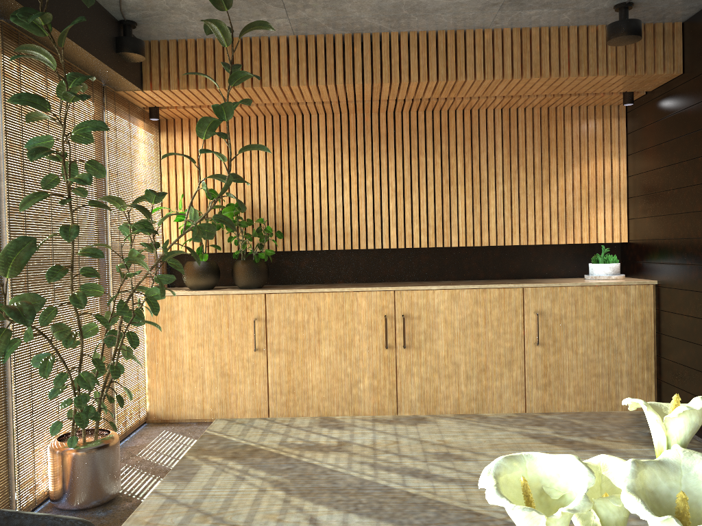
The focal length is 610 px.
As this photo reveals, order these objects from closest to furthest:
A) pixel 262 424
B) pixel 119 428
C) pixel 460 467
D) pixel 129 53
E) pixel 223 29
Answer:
pixel 460 467
pixel 262 424
pixel 223 29
pixel 129 53
pixel 119 428

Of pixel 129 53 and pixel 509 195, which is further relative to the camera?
pixel 509 195

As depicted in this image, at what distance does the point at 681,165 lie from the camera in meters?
5.24

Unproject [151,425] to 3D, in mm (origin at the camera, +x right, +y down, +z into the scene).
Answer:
(-1911, 1557, 5815)

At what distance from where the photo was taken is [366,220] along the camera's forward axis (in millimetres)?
6587

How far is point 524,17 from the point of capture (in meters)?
4.96

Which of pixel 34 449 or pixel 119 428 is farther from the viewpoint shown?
pixel 119 428

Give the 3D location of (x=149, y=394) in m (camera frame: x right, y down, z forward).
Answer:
(-1.94, 1.27, 5.87)

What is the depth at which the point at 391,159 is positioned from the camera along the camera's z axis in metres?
6.37

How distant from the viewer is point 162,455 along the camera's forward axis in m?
4.95

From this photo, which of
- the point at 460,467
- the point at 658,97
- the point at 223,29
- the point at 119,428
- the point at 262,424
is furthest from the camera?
the point at 658,97

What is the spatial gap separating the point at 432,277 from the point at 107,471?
3796 millimetres

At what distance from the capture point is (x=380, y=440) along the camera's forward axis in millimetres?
2248

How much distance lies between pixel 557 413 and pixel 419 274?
4074mm

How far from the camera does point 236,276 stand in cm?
599

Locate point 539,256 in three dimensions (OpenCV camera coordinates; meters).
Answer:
(2.03, -0.07, 6.55)

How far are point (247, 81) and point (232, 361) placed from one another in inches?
102

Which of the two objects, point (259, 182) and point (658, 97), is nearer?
point (658, 97)

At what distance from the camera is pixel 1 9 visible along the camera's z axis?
3489 millimetres

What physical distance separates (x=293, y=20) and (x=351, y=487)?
4.09m

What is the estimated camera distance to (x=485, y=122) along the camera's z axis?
6.33 meters

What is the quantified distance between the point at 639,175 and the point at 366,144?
9.02 ft

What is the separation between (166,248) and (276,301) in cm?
216
